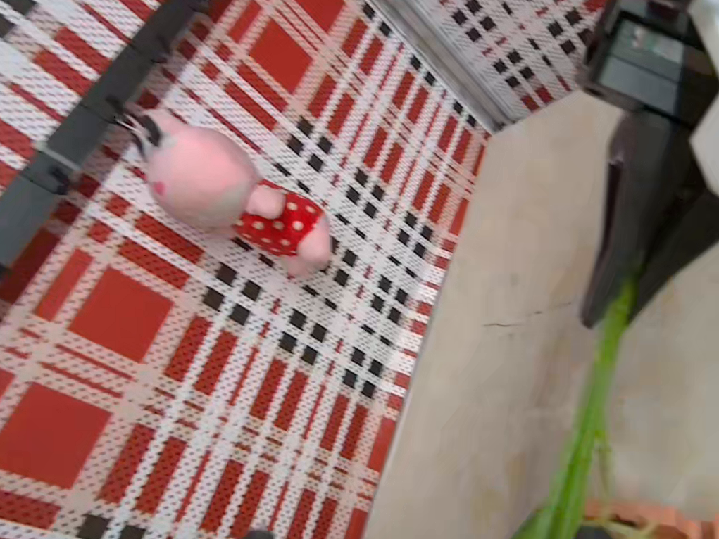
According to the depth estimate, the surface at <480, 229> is 682 millimetres from the camera.
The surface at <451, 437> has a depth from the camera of 522 millimetres.
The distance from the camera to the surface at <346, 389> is 634 millimetres.
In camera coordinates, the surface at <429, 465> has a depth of 529 millimetres.
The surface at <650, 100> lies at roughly 143 millimetres from the camera.
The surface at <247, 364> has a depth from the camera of 565 millimetres.
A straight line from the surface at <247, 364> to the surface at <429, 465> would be 235 millimetres long.
